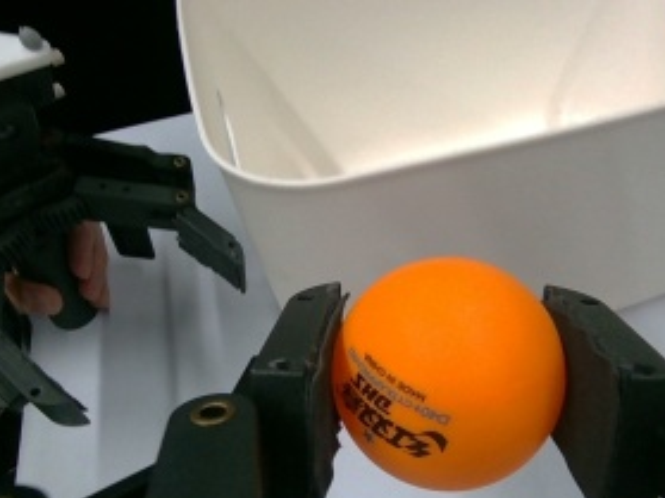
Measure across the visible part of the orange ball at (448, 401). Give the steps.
Real span ≈ 3.8 cm
Opposite edges: (448, 258), (448, 489)
Apparent span = 489 − 258 = 231 px
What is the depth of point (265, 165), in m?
0.294
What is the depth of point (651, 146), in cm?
16.8
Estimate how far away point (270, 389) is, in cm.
7.2
